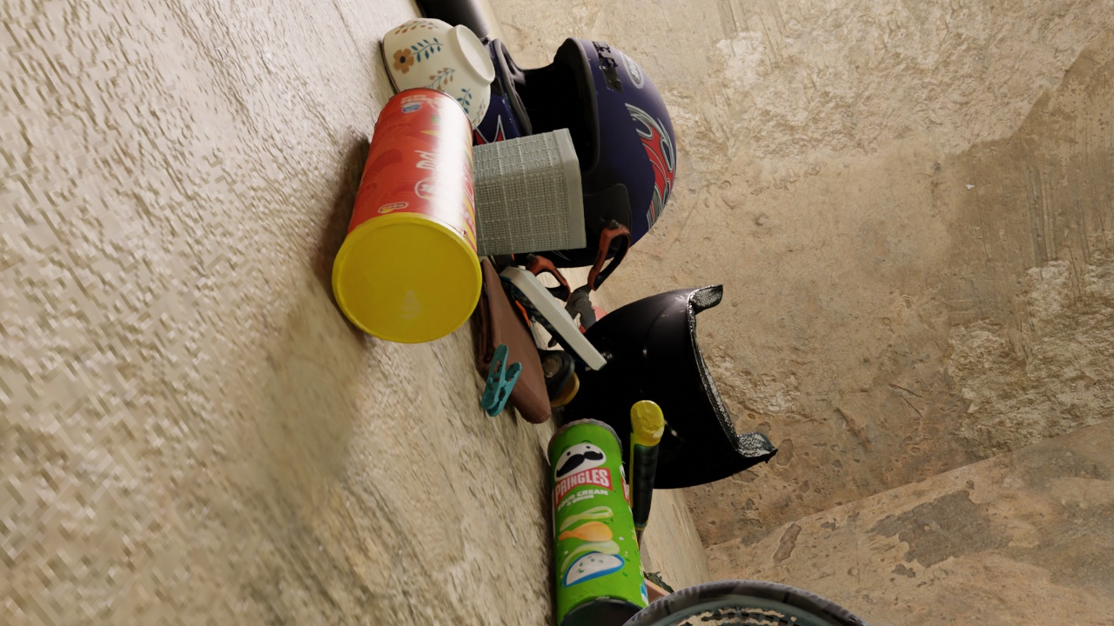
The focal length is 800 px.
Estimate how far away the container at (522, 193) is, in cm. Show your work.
Edges: (531, 134), (530, 253)
Physical span across the line of sight ≈ 11.0 cm
Apparent span = √((531 − 530)² + (253 − 134)²) = 119 px
Depth = focal length × physical span ÷ apparent span = 800 × 11.0 ÷ 119 = 73.9 cm
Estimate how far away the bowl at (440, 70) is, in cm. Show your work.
Edges: (381, 40), (490, 93)
Physical span across the line of sight ≈ 10.9 cm
Apparent span = √((490 − 381)² + (93 − 40)²) = 121 px
Depth = focal length × physical span ÷ apparent span = 800 × 10.9 ÷ 121 = 72.1 cm
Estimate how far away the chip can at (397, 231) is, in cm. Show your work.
Edges: (454, 99), (381, 339)
Physical span across the line of sight ≈ 14.9 cm
Apparent span = √((454 − 381)² + (339 − 99)²) = 251 px
Depth = focal length × physical span ÷ apparent span = 800 × 14.9 ÷ 251 = 47.5 cm
